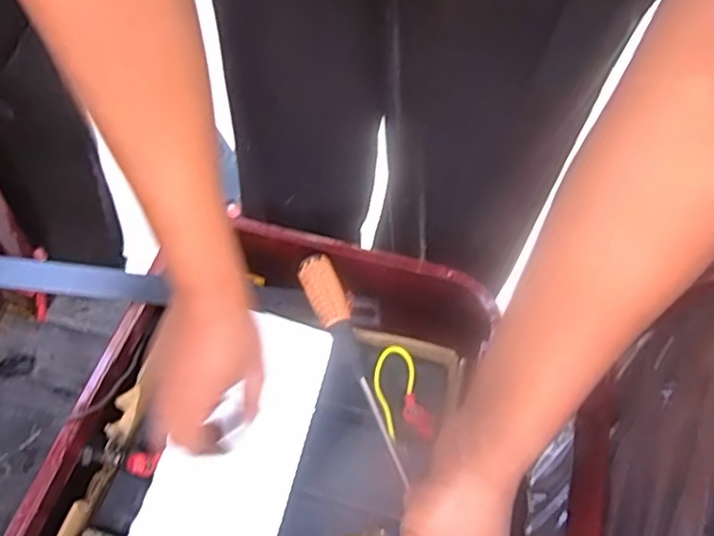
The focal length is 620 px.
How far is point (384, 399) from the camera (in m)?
0.559
